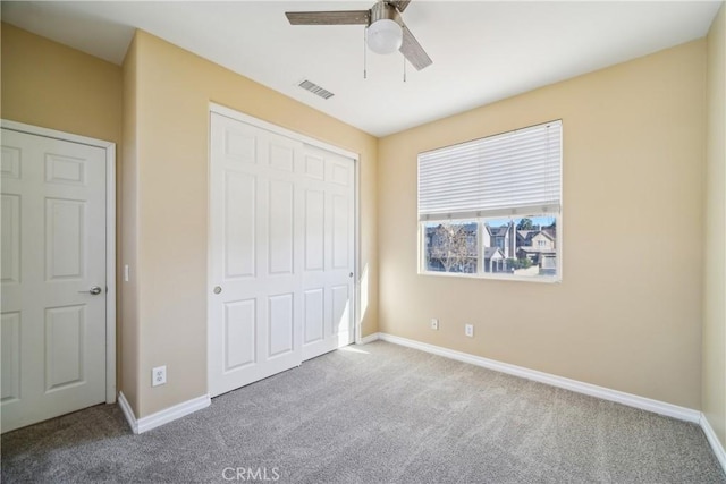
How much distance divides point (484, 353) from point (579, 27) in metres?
2.86

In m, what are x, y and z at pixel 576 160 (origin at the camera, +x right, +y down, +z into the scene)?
(1.86, -0.71, 2.71)

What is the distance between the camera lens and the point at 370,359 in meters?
3.45

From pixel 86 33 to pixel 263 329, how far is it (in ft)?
8.61

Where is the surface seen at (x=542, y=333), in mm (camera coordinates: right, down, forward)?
(1663, 850, 2879)

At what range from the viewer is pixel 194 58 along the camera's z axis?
96.1 inches

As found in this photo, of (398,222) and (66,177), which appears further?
(398,222)

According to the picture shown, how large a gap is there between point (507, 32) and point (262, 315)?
301 cm

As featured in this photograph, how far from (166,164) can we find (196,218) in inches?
17.0

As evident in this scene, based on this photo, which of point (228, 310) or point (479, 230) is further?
point (479, 230)

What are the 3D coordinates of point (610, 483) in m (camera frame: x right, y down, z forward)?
(1.34, 1.30, 1.68)

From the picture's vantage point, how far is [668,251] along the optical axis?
7.54 ft

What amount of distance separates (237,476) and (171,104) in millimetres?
2506

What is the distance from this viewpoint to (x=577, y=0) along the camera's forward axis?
1878mm

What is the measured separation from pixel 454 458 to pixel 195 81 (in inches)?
127

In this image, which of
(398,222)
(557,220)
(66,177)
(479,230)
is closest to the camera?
(66,177)

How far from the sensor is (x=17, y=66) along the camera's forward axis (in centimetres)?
212

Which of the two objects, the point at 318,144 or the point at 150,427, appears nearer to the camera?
the point at 150,427

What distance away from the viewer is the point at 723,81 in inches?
74.1

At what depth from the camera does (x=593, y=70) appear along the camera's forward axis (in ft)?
8.54

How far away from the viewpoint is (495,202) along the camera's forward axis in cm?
320

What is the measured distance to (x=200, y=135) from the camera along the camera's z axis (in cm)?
246

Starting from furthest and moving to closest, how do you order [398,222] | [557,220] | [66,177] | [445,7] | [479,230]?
[398,222], [479,230], [557,220], [66,177], [445,7]
